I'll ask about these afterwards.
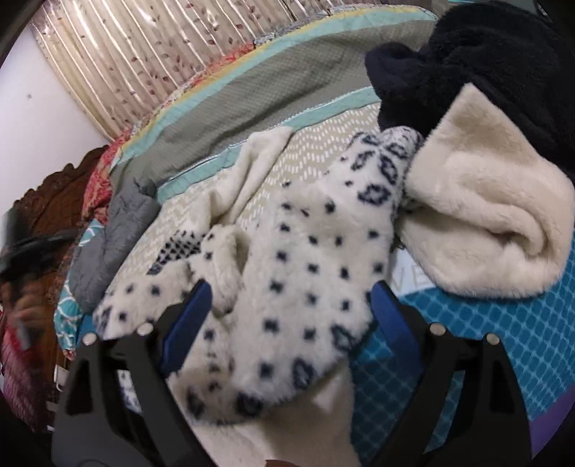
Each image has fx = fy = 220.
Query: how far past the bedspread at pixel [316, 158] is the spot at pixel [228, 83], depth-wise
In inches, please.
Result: ~9.0 inches.
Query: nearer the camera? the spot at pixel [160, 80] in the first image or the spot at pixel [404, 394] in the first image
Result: The spot at pixel [404, 394] in the first image.
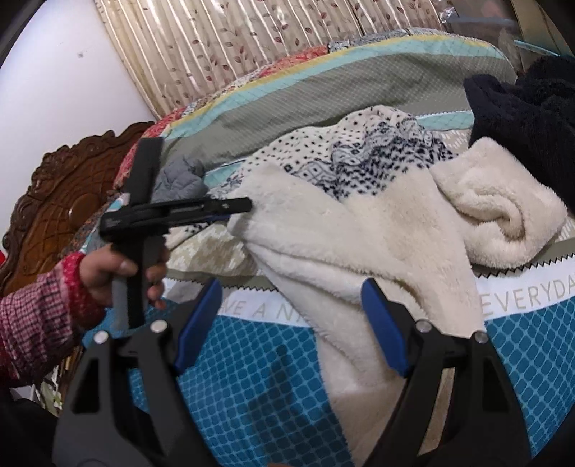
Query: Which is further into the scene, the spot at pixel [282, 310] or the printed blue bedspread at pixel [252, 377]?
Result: The spot at pixel [282, 310].
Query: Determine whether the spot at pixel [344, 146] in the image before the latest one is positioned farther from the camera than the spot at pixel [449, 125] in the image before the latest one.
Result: Yes.
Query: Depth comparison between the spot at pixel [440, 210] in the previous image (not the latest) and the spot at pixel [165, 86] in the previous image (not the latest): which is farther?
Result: The spot at pixel [165, 86] in the previous image (not the latest).
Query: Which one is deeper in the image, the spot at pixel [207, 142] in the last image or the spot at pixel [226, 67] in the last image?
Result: The spot at pixel [226, 67] in the last image.
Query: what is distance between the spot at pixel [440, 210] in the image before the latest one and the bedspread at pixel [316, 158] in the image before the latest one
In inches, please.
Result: ~8.2 inches.
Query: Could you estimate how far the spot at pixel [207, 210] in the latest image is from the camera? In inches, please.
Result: ~8.4 inches.
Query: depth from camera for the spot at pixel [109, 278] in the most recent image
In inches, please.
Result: ~7.0 inches.
